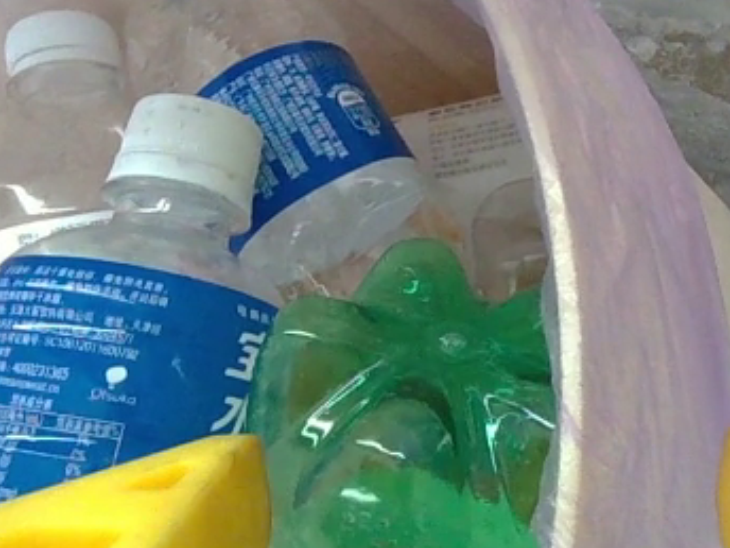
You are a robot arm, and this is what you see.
left or right of the jaws: the blue-label bottle at (79, 347)
Answer:
left
how far forward along the approach axis is the blue-label bottle at (79, 347) relative to the finger tips
Measure in millimeters. Say it as you would aloud.
Answer:
forty-six millimetres
